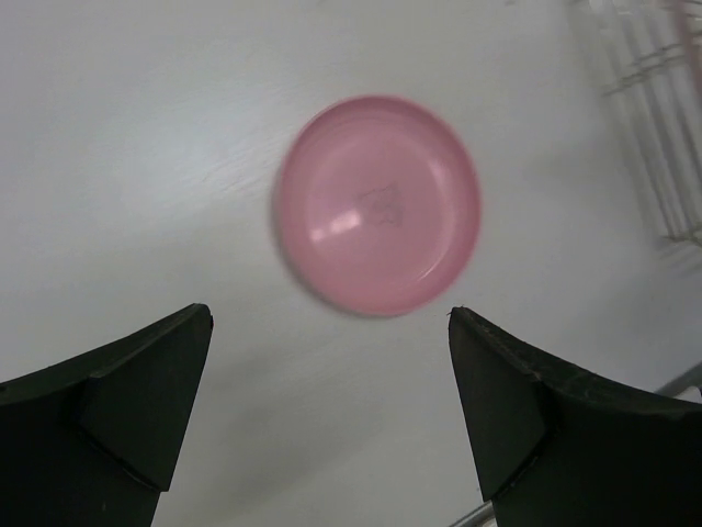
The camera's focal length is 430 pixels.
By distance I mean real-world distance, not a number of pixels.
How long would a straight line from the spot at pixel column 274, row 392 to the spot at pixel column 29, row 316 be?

206 mm

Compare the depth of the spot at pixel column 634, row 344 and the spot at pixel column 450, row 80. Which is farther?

the spot at pixel column 634, row 344

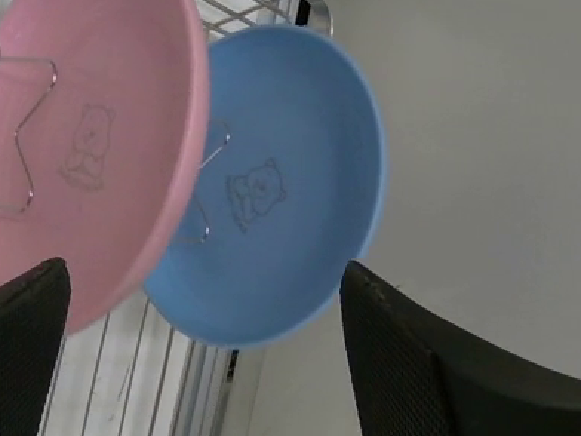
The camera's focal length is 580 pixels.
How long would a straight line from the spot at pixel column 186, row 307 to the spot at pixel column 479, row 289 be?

208 mm

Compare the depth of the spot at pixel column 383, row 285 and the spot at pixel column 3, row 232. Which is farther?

the spot at pixel column 3, row 232

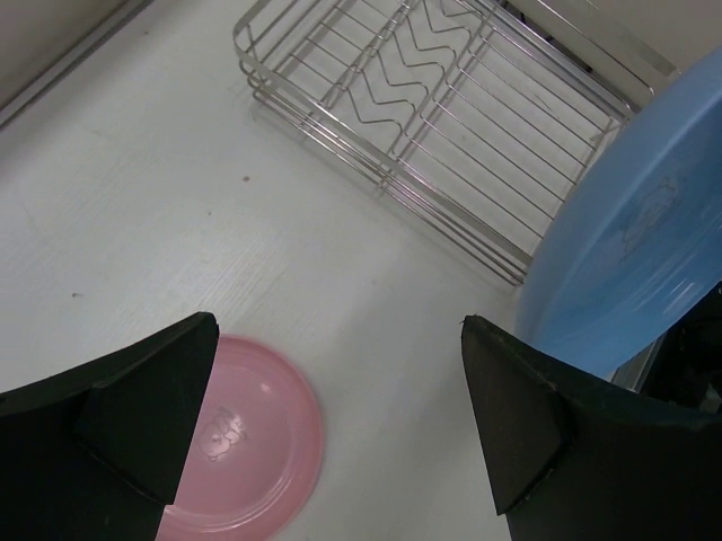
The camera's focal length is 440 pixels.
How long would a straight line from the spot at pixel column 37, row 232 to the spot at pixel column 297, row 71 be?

325 mm

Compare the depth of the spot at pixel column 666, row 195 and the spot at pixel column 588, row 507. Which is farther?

the spot at pixel column 666, row 195

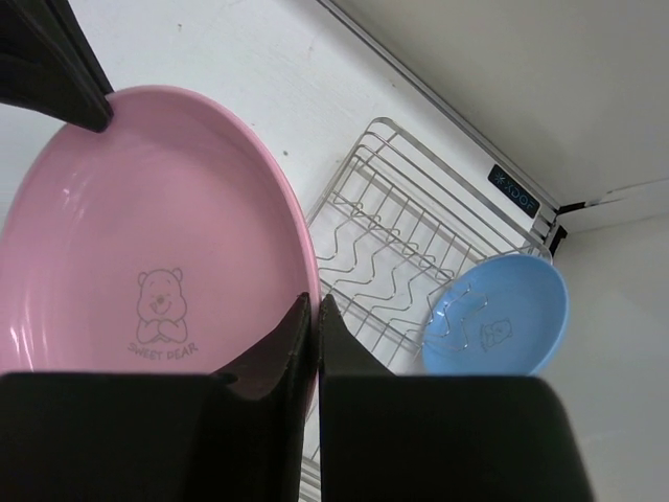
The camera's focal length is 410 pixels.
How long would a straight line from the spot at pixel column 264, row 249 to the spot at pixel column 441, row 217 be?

479 mm

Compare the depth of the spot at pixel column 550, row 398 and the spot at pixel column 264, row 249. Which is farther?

the spot at pixel column 264, row 249

